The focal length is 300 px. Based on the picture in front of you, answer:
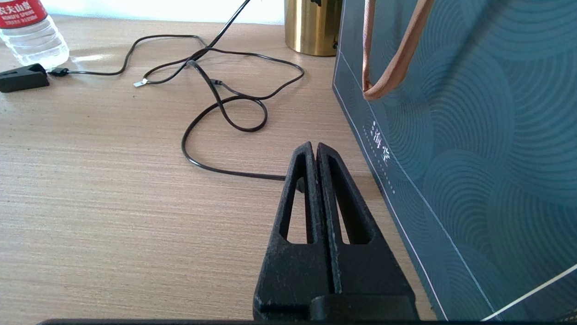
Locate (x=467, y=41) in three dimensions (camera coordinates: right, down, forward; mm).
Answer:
(83, -56, 135)

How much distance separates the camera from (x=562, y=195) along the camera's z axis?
0.10m

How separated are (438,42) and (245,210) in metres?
0.18

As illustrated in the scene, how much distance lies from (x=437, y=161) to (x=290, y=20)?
348 mm

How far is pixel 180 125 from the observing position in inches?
13.21

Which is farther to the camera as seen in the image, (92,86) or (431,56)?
(92,86)

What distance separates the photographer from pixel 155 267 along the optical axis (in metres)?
0.22

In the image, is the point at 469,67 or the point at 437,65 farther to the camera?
the point at 437,65

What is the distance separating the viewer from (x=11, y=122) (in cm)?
34.6

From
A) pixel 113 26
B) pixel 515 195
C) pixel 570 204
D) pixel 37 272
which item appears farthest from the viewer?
pixel 113 26

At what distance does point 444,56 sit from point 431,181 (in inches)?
2.88

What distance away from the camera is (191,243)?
0.23 meters

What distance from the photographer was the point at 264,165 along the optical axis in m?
0.29

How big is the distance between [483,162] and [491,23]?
6.0 cm

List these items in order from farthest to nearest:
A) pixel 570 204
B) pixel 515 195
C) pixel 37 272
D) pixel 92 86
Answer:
1. pixel 92 86
2. pixel 37 272
3. pixel 515 195
4. pixel 570 204

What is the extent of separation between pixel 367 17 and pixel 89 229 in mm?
264

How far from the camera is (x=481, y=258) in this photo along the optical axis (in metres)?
0.15

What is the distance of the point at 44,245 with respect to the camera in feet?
0.77

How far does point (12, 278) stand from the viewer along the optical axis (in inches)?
8.45

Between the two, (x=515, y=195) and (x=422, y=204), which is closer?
(x=515, y=195)

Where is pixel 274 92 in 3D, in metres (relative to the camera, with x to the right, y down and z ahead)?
(-0.018, -0.087, 0.370)

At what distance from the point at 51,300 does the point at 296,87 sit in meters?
0.32

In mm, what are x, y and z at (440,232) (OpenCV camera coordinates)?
(92, 42, 179)
